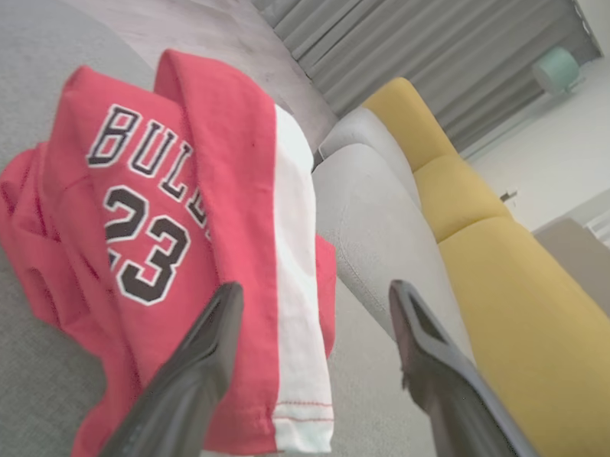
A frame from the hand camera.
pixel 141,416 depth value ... 6.3 cm.
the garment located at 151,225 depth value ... 13.0 cm.
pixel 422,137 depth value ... 269.0 cm.
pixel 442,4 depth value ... 313.3 cm.
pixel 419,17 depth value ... 319.3 cm.
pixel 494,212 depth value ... 164.1 cm.
